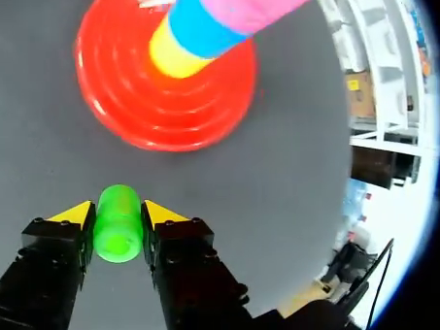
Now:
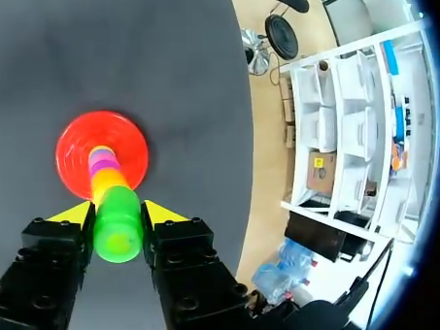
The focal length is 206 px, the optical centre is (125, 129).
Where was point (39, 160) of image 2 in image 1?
[39, 95]
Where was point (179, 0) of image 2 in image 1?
out of view
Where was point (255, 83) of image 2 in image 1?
hidden
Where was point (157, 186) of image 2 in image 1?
[269, 94]
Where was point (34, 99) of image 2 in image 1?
out of view
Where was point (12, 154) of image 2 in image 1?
out of view
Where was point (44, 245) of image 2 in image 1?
on the gripper
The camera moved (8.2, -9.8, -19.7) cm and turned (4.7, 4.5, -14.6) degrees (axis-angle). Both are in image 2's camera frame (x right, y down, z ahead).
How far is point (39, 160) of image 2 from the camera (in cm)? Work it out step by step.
In image 1: (39, 95)
Lens distortion: too large to triangulate
Estimated depth ≈ 36.9 cm
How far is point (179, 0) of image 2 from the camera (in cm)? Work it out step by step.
In image 1: out of view, so can't triangulate
Estimated depth ≈ 40.2 cm
